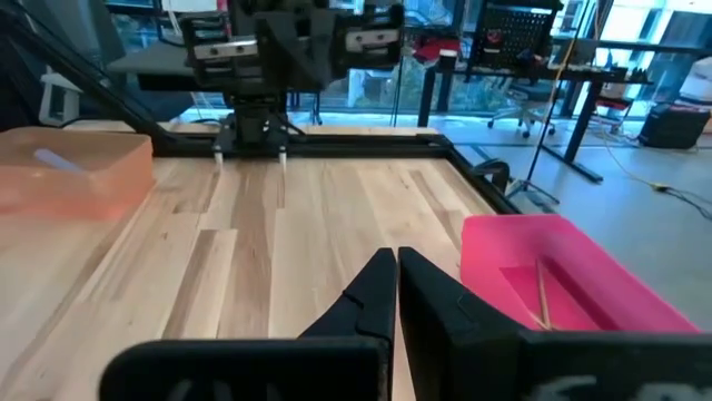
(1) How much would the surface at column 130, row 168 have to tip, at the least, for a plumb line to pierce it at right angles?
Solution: 84 degrees.
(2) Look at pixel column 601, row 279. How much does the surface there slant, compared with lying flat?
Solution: 89 degrees.
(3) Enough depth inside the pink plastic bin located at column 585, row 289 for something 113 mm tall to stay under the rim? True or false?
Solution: False.
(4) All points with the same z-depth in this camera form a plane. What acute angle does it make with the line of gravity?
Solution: 30 degrees.
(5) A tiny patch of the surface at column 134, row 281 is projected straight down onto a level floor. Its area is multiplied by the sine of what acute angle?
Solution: 90 degrees.
